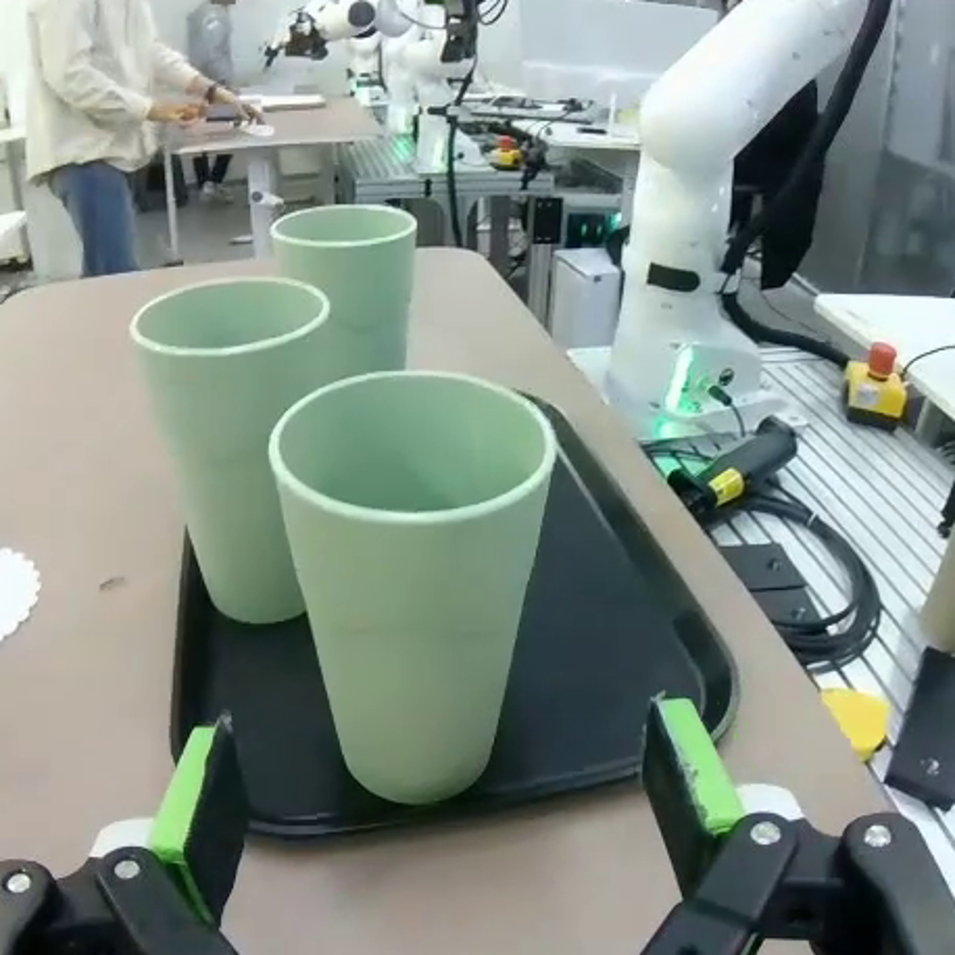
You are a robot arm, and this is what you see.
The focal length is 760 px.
**Relative to the cup at (415, 476), how far left/right, up/down and forward/back is the black tray at (614, 632), using the camera's directions?**
Right by 9.8 cm, down by 8.0 cm and forward by 9.3 cm

**Does the cup measure wider than 10 cm? (yes/no)**
No

